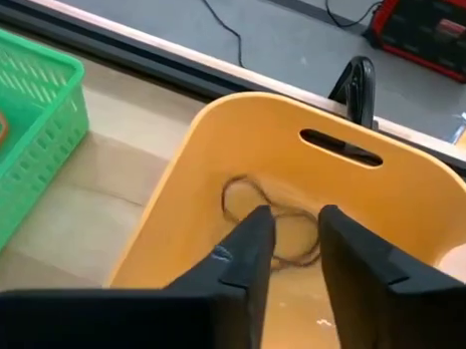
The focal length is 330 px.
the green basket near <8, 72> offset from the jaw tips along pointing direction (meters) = 0.121
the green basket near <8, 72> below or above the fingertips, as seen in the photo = above
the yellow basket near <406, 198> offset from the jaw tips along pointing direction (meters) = 0.064
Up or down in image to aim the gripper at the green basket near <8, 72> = up
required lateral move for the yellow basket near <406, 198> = right
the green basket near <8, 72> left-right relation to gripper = left
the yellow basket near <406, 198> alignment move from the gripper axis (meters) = 0.064 to the right, then 0.024 down
